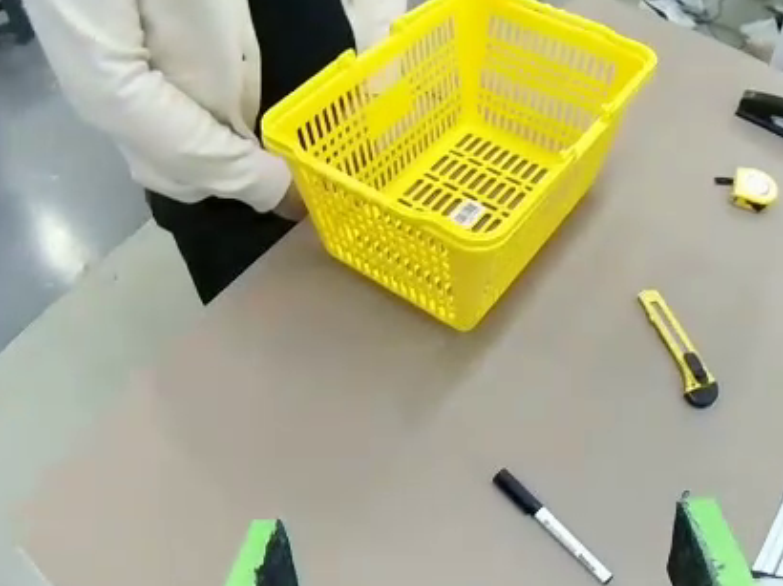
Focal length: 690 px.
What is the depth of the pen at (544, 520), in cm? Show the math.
True size: about 13.5 cm
Opposite edges: (497, 473), (606, 581)
Apparent size = sqrt((606 - 497)^2 + (581 - 473)^2) = 153 px
Depth = focal length * true size / apparent size = 690 * 13.5 / 153 = 60.9 cm
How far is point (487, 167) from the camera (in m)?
0.829
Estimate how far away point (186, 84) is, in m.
0.670
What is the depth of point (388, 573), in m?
0.557
